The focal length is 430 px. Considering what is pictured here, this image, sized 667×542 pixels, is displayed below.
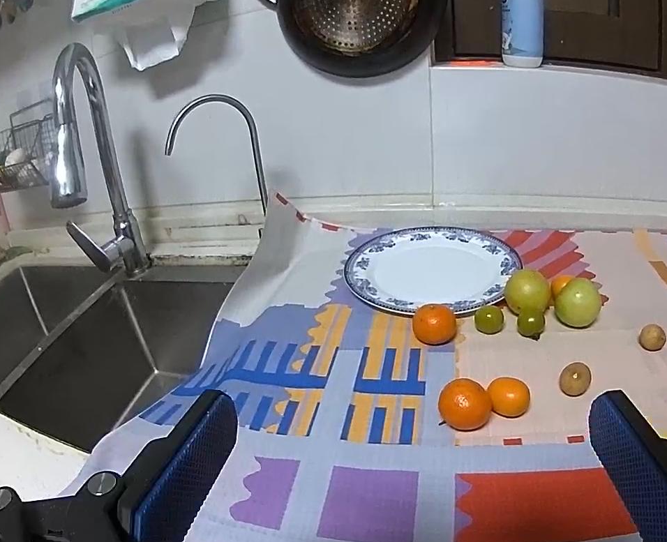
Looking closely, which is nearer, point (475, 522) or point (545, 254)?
point (475, 522)

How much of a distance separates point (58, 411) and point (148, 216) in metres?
0.38

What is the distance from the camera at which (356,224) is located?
639 mm

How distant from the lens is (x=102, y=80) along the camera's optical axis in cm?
64.0

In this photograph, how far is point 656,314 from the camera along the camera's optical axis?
37.2 centimetres

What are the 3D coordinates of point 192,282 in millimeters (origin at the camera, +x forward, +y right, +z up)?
(623, -213, -17)

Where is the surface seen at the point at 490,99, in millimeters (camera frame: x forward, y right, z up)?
(516, 203, 233)

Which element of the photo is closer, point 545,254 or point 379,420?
point 379,420

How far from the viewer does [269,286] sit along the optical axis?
55.0 centimetres

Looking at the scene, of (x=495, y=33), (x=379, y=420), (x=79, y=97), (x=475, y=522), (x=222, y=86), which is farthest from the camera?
(x=79, y=97)

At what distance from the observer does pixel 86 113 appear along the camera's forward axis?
67.9cm

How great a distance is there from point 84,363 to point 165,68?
473 mm

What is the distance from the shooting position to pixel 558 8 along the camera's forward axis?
487 mm

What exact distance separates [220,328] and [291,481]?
0.882 feet

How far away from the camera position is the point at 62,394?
529mm

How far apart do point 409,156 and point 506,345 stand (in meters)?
0.32

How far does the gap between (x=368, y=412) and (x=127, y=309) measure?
1.699 ft

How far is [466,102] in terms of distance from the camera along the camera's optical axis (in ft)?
1.73

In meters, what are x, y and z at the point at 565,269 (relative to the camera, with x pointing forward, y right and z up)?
(0.485, 0.291, 0.002)

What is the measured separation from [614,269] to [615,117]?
0.22 m

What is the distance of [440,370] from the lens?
0.36 metres

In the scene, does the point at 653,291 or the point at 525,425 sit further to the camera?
the point at 653,291

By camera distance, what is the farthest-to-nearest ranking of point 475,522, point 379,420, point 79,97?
1. point 79,97
2. point 379,420
3. point 475,522
